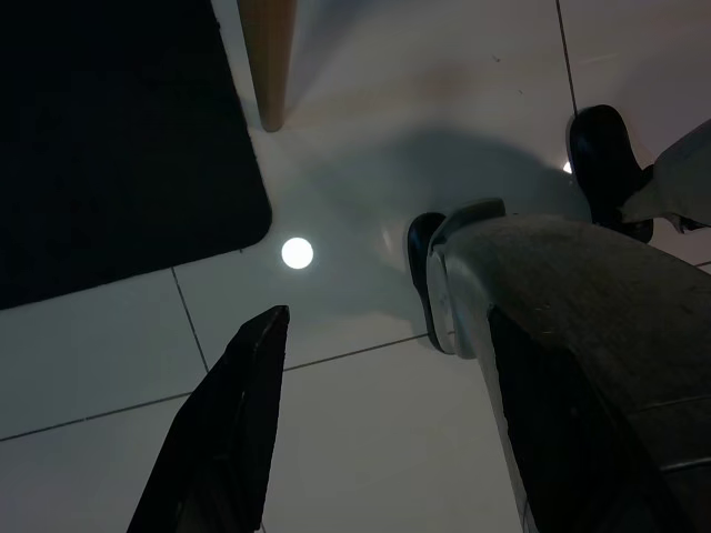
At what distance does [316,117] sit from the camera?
0.534 metres

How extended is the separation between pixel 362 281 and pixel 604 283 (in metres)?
0.450

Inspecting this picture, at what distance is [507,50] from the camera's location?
21.07 inches

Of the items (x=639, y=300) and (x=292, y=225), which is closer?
(x=639, y=300)

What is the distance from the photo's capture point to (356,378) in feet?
1.971

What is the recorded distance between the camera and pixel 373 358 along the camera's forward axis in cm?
59.8

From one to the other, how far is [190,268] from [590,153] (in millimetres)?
528

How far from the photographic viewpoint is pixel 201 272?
0.566 m

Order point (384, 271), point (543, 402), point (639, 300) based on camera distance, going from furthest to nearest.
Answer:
1. point (384, 271)
2. point (639, 300)
3. point (543, 402)

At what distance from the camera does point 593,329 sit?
11.5 cm

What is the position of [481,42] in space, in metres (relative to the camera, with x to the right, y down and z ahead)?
(0.160, -0.277, 0.531)

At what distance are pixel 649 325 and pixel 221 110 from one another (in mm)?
506

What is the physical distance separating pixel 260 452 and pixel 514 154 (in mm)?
552

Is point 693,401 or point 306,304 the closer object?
point 693,401

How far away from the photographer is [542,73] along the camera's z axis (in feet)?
1.782

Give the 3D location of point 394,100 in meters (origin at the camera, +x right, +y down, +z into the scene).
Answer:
(0.054, -0.208, 0.541)

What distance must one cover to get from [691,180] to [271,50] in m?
0.392

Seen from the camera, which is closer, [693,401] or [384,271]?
[693,401]

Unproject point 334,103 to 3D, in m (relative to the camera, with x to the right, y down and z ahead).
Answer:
(-0.020, -0.201, 0.535)

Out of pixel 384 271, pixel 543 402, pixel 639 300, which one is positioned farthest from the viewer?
pixel 384 271

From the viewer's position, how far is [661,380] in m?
0.099

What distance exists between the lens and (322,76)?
1.734ft

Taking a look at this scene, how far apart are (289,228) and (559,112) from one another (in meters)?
0.372
